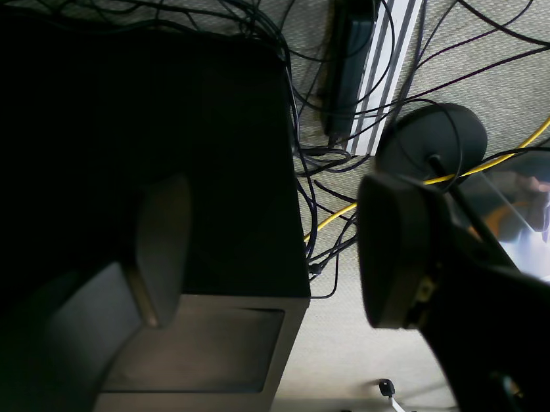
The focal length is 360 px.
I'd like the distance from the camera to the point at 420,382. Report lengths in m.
Close to 1.413 m.

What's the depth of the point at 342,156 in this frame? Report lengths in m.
0.693 m from the camera.

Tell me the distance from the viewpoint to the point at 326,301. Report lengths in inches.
Close to 42.9 in.

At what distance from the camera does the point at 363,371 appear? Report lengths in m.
I'd estimate 1.358 m.

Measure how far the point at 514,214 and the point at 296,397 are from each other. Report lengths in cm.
Roughly 115.6 cm in a straight line.

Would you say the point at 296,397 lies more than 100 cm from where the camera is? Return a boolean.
True

